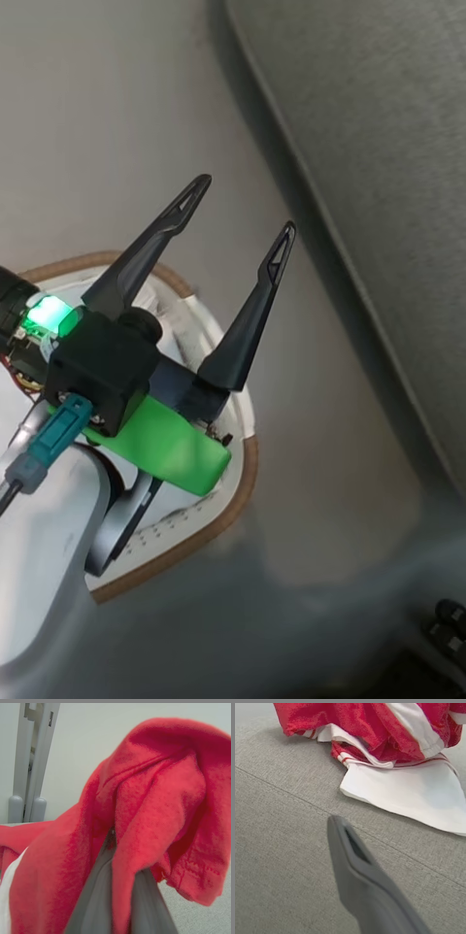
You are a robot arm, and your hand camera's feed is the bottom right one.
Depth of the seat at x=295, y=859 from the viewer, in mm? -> The depth of the seat at x=295, y=859 is 289 mm.
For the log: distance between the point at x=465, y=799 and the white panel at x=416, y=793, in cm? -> The actual distance between the point at x=465, y=799 and the white panel at x=416, y=793 is close to 6.3 cm.
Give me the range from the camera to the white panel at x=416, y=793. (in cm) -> The camera sees the white panel at x=416, y=793 at a depth of 34.1 cm.
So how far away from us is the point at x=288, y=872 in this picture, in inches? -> Along the camera's viewing axis, the point at x=288, y=872 is 11.5 in out.
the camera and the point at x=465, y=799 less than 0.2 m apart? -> No
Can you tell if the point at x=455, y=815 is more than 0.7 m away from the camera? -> No
